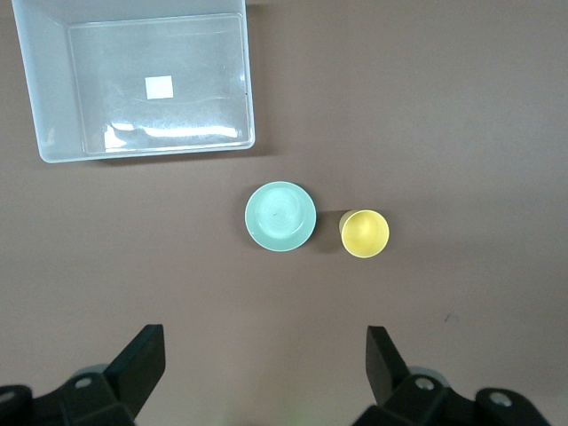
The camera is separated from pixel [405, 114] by sixty centimetres.
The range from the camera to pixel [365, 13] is fifty-seven centimetres.
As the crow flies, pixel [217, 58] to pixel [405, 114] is thirty-four centimetres.
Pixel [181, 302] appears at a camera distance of sixty-four centimetres.
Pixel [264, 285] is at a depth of sixty-four centimetres.
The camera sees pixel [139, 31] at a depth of fifty-seven centimetres.
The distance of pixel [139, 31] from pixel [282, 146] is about thirty centimetres.
